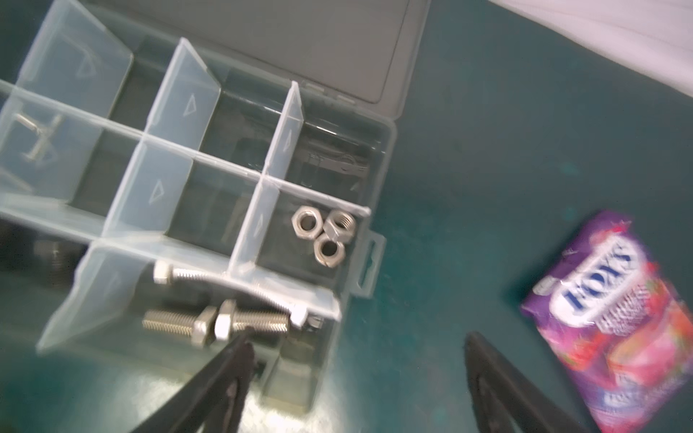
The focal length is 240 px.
Prompt: Estimate the camera's range to the grey plastic divided case @ (x=247, y=240). Round it.
Response: About 16 cm.

Prompt: Estimate the camera's range to the point at (x=578, y=381). Round it.
Response: About 21 cm.

Prompt: Estimate the camera's range to the point at (x=492, y=121). Round it.
Response: About 24 cm.

Prompt: Estimate the camera's range to the point at (x=364, y=397). Round it.
Response: About 21 cm.

Prompt: Estimate the camera's range to the point at (x=460, y=214). Round it.
Response: About 23 cm.

Prompt: Estimate the camera's range to the point at (x=585, y=171). Round it.
Response: About 25 cm.

Prompt: Tell me how far into the scene the point at (x=248, y=366) sits, measured from the camera. Round it.
Response: About 9 cm.

